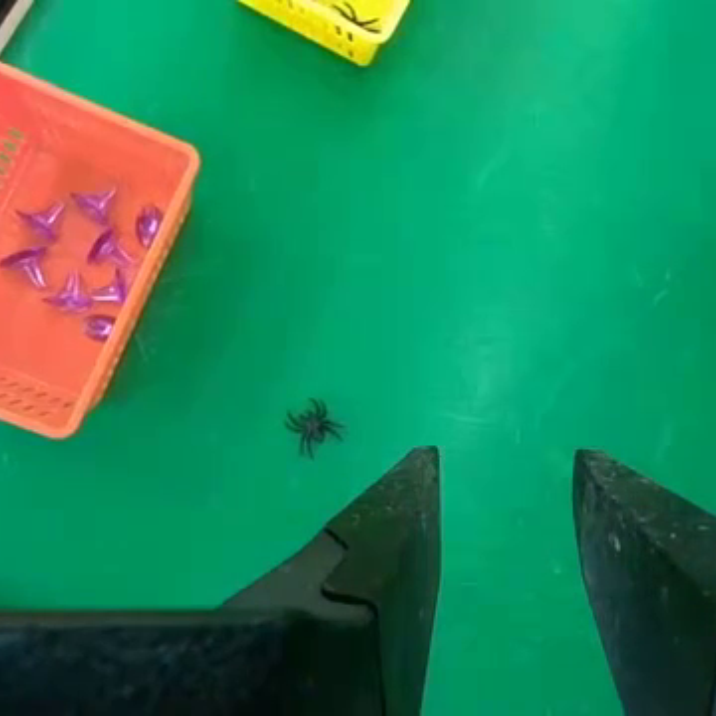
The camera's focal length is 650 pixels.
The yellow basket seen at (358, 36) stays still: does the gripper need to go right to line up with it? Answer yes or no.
No

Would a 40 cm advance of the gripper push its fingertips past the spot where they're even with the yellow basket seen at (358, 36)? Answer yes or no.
Yes

